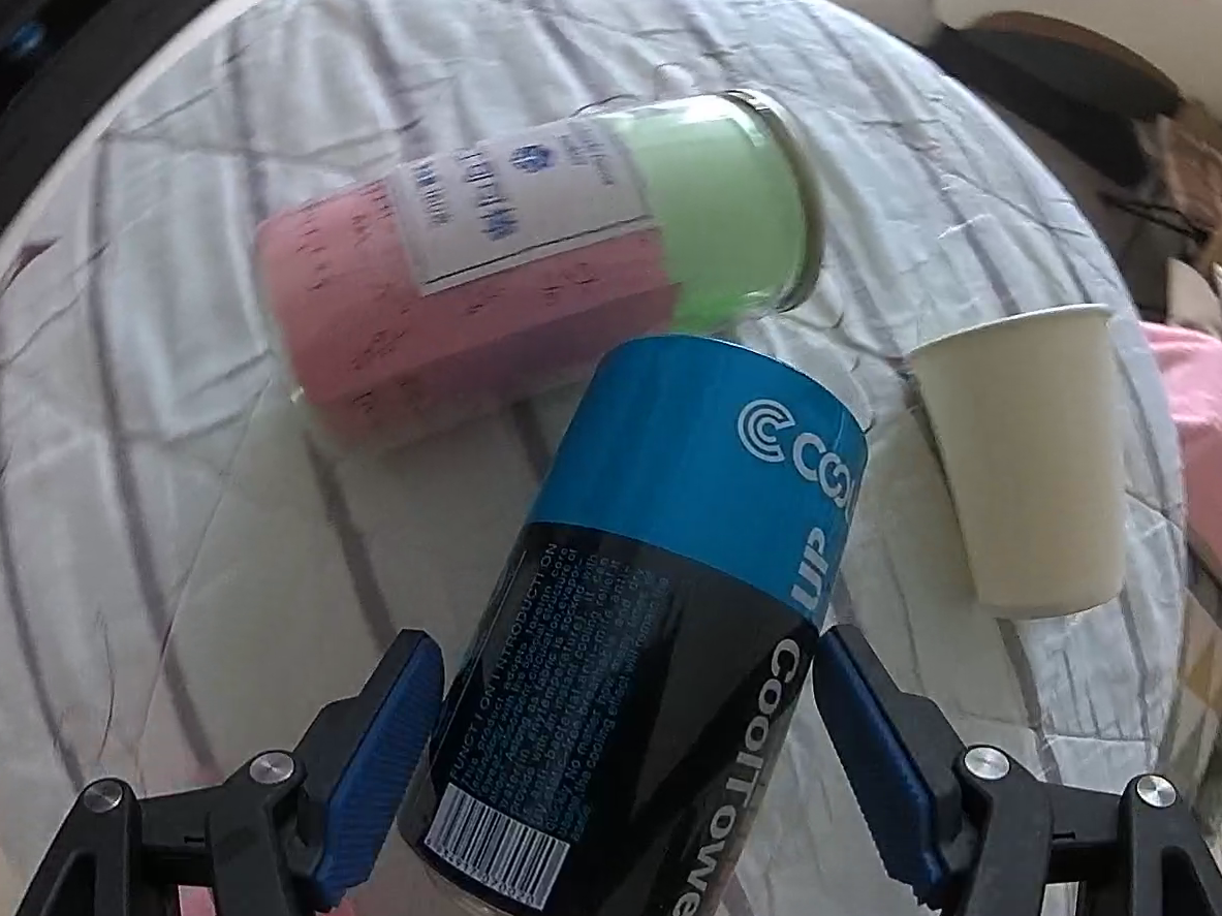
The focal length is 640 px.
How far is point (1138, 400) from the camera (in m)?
0.221
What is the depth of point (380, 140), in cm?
18.8
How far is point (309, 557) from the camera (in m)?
0.161
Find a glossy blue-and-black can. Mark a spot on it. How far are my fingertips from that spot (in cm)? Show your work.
Where the fingertips would meet: at (621, 637), depth ≈ 13.1 cm
Glossy blue-and-black can: at (628, 684), depth ≈ 9.1 cm
Ahead = object depth - fingertip depth = 9.1 - 13.1 = -4.0 cm
Right of the fingertips ≈ 0.1 cm
Down from the fingertips ≈ -0.3 cm
Straight-line distance = sqrt(ahead^2 + right^2 + down^2) = sqrt((-4.0)^2 + 0.1^2 + (-0.3)^2) = 4.0 cm
